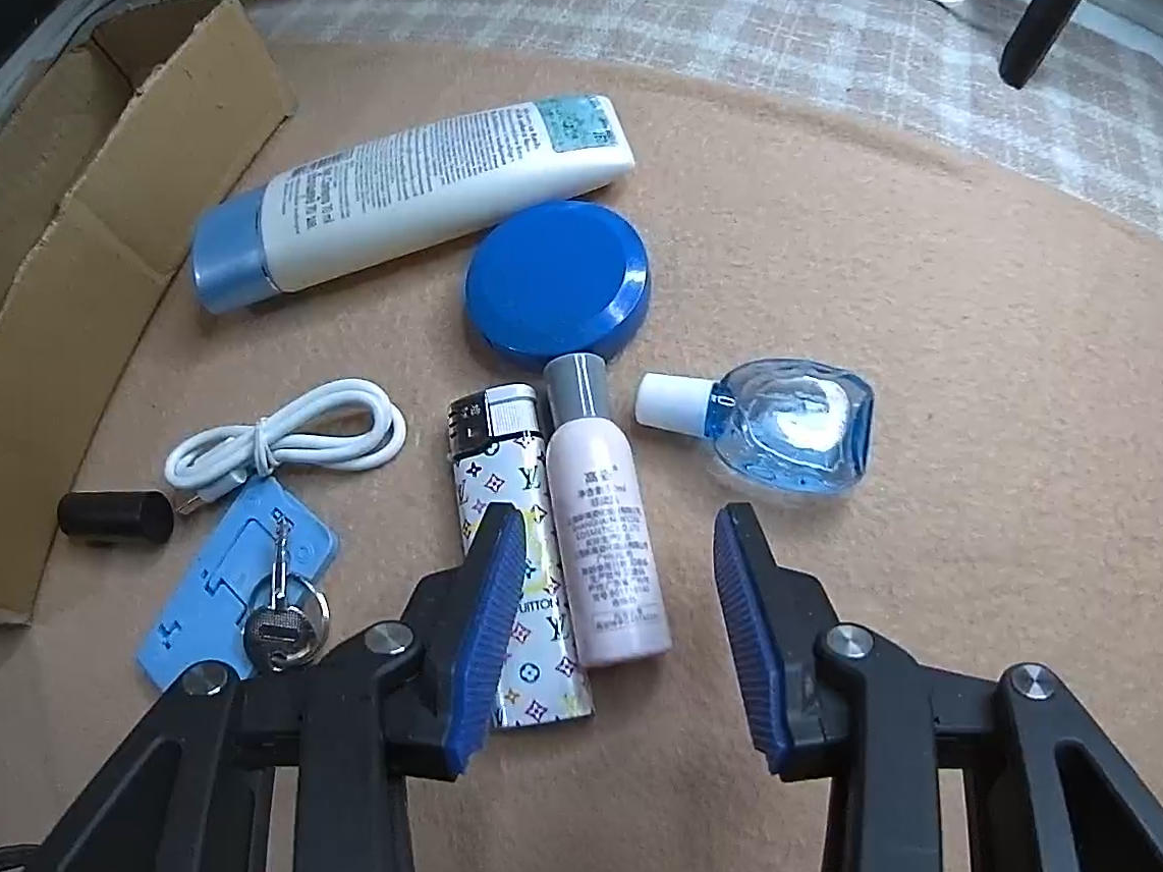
If the robot must push one through a tight opening, which is the riskier choice, the small pink bottle at (x=616, y=604) or the white tube at (x=396, y=195)? The white tube.
If a finger tracing straight across the picture must touch the white tube at (x=396, y=195) before the small pink bottle at (x=616, y=604), does it start from the left or right? Left.
If a sideways scanning beam hits the round blue lid at (x=560, y=278) after the small black cylinder at (x=102, y=516), is it travelling toward the left or right? Right.
Would a negative result for the width of the small pink bottle at (x=616, y=604) minus the width of the white tube at (x=396, y=195) indicate a calculation mistake? No.
Would the small black cylinder at (x=102, y=516) have to move leftward in the image to sit directly above or below the white tube at (x=396, y=195)? No.
